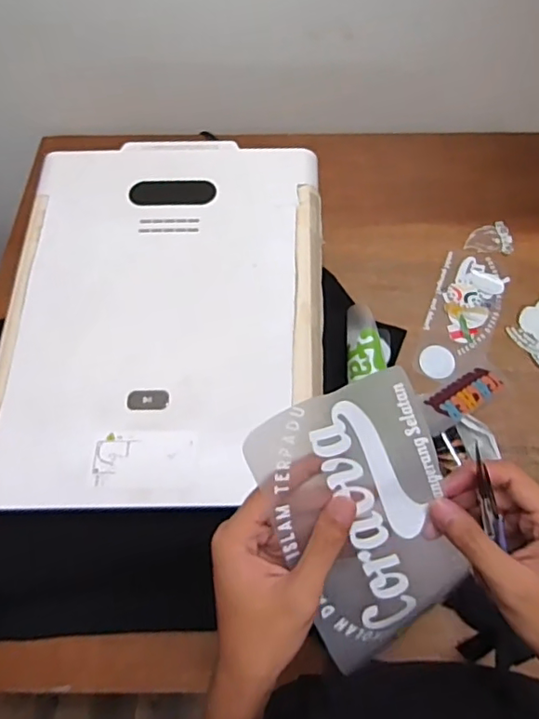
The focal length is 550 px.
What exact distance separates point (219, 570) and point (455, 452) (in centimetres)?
49.5

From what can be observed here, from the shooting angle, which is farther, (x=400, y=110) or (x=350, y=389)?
(x=400, y=110)

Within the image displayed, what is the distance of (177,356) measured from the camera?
690 millimetres

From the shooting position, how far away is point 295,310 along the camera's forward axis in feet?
2.297

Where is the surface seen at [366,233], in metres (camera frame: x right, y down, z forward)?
(0.176, -0.230, 0.940)

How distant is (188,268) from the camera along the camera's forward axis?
2.409 feet

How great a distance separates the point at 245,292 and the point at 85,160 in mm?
327

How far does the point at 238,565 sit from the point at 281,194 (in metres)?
0.556

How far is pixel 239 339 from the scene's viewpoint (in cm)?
69.0

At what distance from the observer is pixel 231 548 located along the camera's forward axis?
0.333m

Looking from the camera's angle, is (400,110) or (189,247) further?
(400,110)

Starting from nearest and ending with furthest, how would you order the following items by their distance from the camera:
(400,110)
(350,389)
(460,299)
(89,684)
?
(350,389) → (89,684) → (460,299) → (400,110)

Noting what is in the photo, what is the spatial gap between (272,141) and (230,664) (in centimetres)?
90.8

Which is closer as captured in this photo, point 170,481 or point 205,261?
point 170,481

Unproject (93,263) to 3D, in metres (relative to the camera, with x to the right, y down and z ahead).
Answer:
(-0.230, -0.134, 0.745)

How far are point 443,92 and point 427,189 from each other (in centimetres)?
18.7

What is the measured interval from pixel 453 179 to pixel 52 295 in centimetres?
70.3

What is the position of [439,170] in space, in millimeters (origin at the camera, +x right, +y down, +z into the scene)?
(318, -356, 965)

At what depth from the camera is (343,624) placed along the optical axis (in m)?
0.366

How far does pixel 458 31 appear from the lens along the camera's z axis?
0.861 meters

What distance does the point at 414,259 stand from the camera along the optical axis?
0.912 meters

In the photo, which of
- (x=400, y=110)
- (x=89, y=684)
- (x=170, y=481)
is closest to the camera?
(x=170, y=481)

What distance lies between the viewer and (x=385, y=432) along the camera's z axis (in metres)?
0.334
